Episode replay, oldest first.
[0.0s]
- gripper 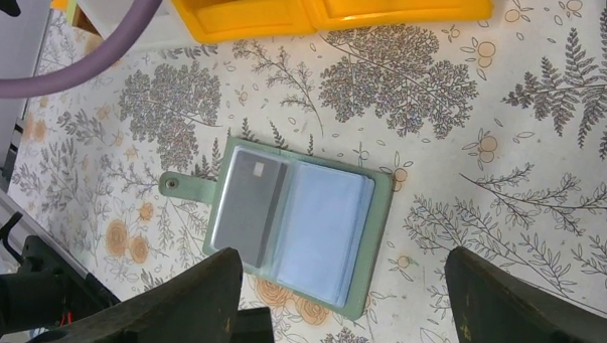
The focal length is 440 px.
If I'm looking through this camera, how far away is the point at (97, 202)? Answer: 50.2 centimeters.
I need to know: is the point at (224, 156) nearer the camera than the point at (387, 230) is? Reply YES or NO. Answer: NO.
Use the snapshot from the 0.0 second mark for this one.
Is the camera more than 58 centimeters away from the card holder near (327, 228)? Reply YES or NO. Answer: NO.
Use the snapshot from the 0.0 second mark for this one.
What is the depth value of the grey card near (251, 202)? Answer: 35.6 centimeters.
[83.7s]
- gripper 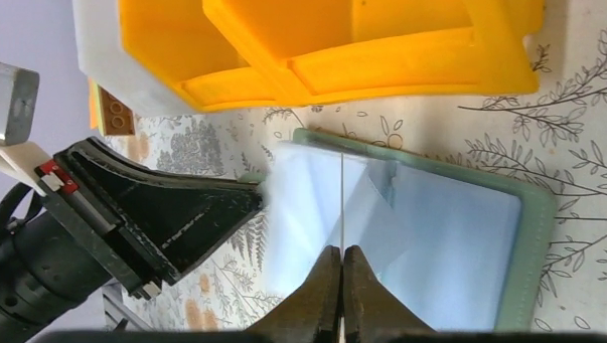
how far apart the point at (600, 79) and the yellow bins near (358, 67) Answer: 8.9 centimeters.
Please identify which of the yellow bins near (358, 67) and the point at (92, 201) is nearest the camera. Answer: The yellow bins near (358, 67).
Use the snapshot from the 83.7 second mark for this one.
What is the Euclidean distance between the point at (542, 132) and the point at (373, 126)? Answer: 9.0 centimeters.
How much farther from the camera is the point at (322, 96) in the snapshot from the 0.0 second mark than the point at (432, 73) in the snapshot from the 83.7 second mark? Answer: 18.0 centimeters.
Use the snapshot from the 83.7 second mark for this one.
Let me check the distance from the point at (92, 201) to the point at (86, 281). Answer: 5.2 centimeters.
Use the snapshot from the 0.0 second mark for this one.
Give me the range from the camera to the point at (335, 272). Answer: 30.2 centimeters.
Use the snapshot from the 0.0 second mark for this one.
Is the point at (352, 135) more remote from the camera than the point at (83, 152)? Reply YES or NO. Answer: NO.
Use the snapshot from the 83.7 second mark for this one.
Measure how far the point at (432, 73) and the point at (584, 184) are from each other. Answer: 7.0 centimeters.
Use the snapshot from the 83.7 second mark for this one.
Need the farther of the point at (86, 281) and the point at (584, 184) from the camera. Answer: The point at (86, 281).
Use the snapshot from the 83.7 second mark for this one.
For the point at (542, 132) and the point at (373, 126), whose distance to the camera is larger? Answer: The point at (373, 126).
